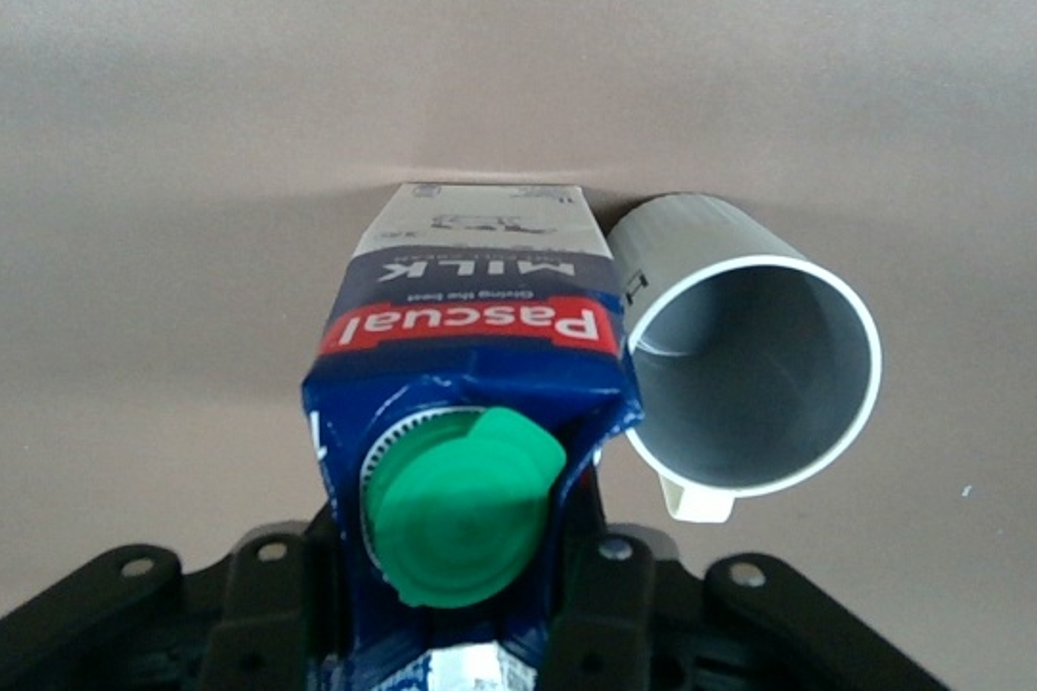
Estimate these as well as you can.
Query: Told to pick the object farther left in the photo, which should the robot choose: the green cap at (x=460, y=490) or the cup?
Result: the green cap
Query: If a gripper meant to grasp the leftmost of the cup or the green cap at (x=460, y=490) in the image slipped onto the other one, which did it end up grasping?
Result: the cup
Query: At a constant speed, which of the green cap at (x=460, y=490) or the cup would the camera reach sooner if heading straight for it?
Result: the green cap
